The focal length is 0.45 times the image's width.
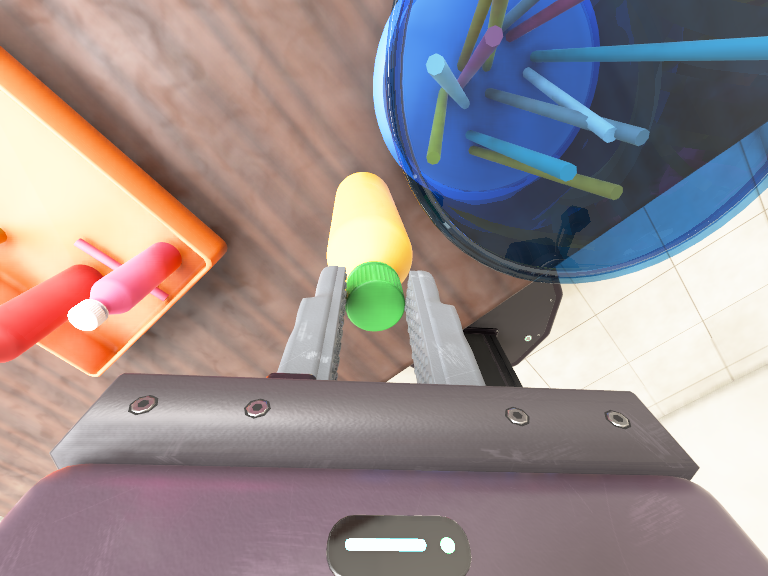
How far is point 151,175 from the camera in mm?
360

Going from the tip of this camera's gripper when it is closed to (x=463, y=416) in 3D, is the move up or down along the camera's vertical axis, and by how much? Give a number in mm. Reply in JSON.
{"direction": "down", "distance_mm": 25}

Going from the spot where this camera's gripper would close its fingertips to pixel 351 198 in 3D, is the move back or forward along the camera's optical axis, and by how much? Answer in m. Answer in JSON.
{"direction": "forward", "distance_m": 0.085}

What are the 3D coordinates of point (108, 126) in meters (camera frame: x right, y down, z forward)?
(-0.259, -0.152, 0.339)

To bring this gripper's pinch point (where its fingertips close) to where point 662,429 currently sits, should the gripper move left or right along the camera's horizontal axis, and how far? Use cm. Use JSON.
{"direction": "right", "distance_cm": 5.8}

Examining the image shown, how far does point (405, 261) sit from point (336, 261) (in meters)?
0.039

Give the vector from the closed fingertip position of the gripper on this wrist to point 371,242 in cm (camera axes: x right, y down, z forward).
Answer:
(-0.3, -2.4, 2.9)

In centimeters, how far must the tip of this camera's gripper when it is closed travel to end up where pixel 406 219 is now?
23.9

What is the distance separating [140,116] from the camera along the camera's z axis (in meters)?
0.336

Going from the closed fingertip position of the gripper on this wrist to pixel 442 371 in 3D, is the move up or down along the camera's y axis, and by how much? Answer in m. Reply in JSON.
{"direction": "down", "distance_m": 0.024}

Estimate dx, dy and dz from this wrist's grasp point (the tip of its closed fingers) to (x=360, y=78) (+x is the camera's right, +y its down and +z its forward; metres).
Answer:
(-0.018, -0.190, 0.164)

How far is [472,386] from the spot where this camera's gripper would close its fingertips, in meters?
0.091

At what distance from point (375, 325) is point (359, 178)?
171 millimetres

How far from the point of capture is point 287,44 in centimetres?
31.4

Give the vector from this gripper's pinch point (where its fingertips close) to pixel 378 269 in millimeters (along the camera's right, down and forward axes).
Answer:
(1, -9, 6)

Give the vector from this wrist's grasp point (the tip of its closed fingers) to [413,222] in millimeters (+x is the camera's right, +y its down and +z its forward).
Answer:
(35, -71, 228)

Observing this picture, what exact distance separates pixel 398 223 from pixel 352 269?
4.6 cm

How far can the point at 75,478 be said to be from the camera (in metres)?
0.053

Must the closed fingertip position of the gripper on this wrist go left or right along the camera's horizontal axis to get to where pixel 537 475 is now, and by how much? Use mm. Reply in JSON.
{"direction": "right", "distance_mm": 29}

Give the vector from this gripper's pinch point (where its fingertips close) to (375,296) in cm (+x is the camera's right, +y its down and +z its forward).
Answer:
(0.0, 0.4, 0.0)
